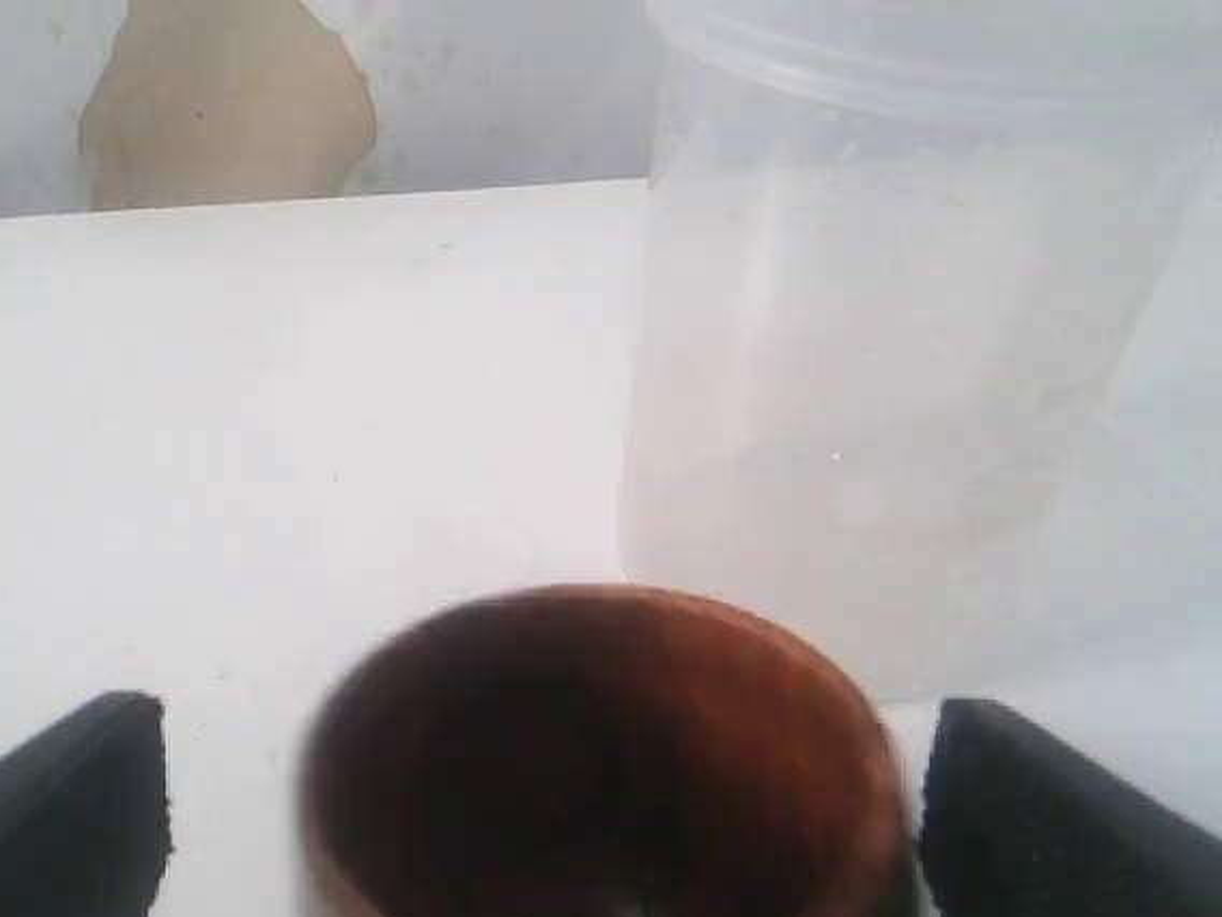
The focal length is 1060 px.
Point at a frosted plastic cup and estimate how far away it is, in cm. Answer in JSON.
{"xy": [878, 367], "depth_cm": 19.4}
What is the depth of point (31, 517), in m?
0.279
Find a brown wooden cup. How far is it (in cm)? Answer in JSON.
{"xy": [597, 808], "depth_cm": 16.3}
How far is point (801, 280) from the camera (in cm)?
18.7
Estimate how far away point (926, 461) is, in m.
0.209
